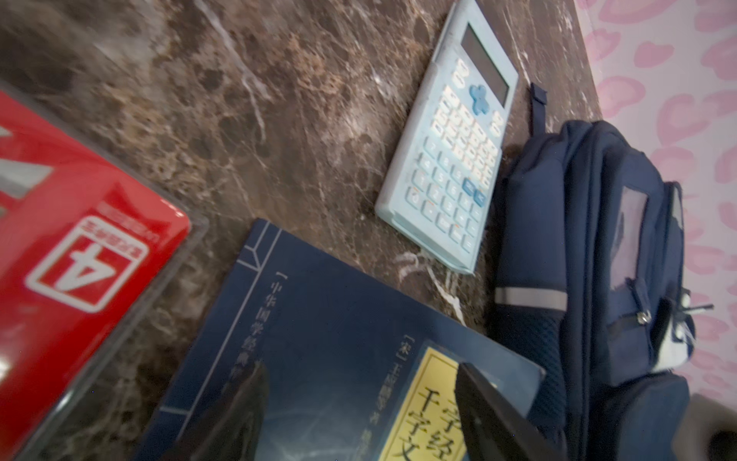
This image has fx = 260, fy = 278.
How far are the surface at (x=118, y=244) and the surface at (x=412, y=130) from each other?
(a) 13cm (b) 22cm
(a)
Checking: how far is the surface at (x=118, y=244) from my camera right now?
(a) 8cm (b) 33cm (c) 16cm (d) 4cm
(a)
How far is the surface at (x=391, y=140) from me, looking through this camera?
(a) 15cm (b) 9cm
(a)
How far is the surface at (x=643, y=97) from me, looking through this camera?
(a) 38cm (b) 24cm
(a)
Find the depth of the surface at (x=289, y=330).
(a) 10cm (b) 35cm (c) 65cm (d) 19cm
(a)
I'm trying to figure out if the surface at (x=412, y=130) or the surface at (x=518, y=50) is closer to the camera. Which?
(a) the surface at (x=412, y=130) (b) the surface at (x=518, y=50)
(a)
